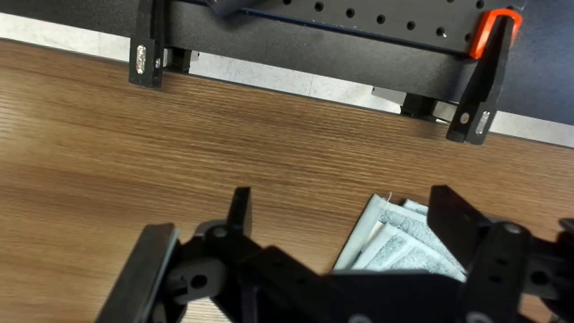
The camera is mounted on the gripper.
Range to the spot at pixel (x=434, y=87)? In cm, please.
About 29.1 centimeters.
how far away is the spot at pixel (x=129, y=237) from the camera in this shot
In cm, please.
About 32.4 centimeters.
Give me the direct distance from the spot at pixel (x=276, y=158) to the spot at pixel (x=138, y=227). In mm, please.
About 151 millimeters.
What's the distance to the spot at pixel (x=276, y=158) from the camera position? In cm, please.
About 30.7 centimeters.
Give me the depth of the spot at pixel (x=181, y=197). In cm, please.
About 31.4 centimeters.
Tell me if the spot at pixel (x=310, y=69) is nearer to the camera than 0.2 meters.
No.
